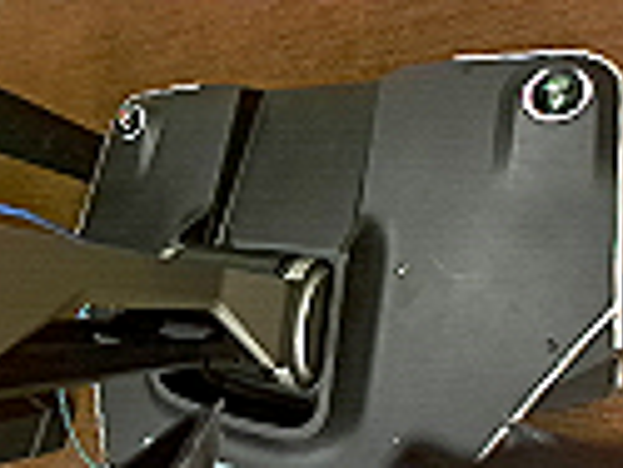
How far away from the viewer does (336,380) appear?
1.352 ft

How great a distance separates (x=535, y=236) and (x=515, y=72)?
0.548ft

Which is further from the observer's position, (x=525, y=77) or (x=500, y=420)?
(x=525, y=77)

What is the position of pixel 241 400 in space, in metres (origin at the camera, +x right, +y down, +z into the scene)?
(-0.074, 0.177, 0.473)

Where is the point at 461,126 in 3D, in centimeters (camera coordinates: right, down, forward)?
(14.9, -10.8, 45.7)

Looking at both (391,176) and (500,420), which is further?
(391,176)

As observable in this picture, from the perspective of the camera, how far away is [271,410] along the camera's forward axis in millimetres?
446

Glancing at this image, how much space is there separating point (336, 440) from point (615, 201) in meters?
0.318

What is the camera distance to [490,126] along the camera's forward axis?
44.5 centimetres

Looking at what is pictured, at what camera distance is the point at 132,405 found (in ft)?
1.675

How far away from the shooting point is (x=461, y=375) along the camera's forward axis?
1.293 feet

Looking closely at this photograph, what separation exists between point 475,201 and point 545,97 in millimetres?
114

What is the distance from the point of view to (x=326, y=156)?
0.547 m

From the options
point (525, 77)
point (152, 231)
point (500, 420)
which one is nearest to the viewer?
point (500, 420)

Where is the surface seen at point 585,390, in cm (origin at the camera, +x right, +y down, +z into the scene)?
(23.4, 13.5, 39.4)

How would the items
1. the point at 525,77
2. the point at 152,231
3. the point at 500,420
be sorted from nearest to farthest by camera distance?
the point at 500,420 → the point at 525,77 → the point at 152,231

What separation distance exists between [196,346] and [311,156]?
1.018 feet

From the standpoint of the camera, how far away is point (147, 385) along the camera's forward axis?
1.671 feet

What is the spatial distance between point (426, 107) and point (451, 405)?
29.4 centimetres

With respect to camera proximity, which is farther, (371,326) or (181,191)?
(181,191)

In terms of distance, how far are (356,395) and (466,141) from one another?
0.267 m

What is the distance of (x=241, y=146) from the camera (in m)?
0.590

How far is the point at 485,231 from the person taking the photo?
0.422m
